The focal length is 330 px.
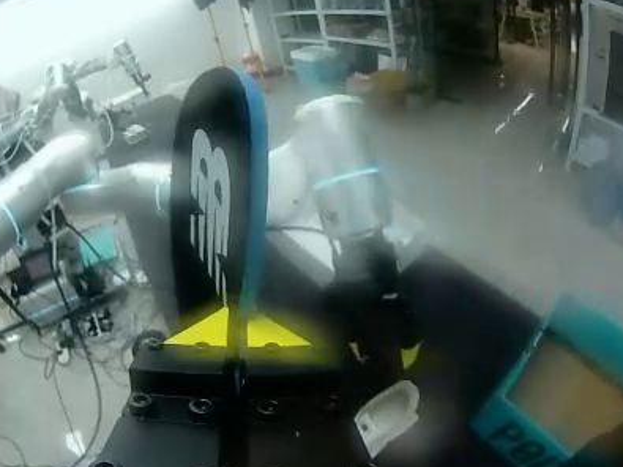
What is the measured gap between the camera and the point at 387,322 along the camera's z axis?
43.2 centimetres

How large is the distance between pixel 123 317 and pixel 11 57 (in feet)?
11.49

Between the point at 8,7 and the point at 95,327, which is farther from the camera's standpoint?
the point at 8,7

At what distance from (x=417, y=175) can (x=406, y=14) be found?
182.9 centimetres

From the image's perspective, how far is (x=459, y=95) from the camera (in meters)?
3.55

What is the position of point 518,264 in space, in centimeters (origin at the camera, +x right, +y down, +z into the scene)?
(127.6, 22.7, 174.8)

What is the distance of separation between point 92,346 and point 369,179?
1.89 meters

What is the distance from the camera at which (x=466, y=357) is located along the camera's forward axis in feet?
2.11

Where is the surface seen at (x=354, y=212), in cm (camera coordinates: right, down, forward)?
(5.4, -2.6, 42.0)

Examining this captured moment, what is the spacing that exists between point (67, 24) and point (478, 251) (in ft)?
15.52

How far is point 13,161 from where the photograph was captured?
46.79 inches

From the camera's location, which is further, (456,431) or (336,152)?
(456,431)

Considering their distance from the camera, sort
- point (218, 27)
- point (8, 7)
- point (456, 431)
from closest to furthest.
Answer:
point (456, 431), point (8, 7), point (218, 27)

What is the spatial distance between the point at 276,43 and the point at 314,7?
3.430ft

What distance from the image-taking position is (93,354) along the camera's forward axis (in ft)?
4.97

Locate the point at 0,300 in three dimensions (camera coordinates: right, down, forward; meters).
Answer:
(-2.392, 0.663, 1.752)

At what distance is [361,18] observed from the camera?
3.20m

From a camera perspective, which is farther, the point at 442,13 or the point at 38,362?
the point at 442,13

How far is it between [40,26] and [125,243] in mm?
3055

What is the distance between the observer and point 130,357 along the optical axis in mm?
1518

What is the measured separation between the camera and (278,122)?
356.4 cm

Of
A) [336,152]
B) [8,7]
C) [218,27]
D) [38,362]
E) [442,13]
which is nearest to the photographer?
[336,152]

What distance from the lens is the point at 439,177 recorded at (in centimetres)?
245.8
